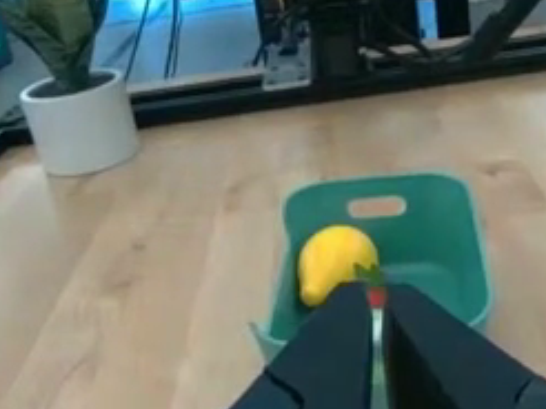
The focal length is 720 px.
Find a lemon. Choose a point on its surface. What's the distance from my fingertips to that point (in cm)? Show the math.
Where the fingertips would meet: pixel (381, 321), depth: about 11.0 cm
Lemon: pixel (338, 261), depth: about 38.8 cm
Ahead = object depth - fingertip depth = 38.8 - 11.0 = 27.8 cm
Right of the fingertips: about 0.3 cm
Down from the fingertips: about 1.6 cm
Total distance = sqrt(ahead^2 + right^2 + down^2) = sqrt(27.8^2 + 0.3^2 + 1.6^2) = 27.8 cm
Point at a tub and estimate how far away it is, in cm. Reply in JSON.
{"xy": [431, 223], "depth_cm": 42.5}
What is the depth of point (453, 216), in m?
0.41
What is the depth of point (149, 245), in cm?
50.7
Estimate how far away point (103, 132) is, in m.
0.65
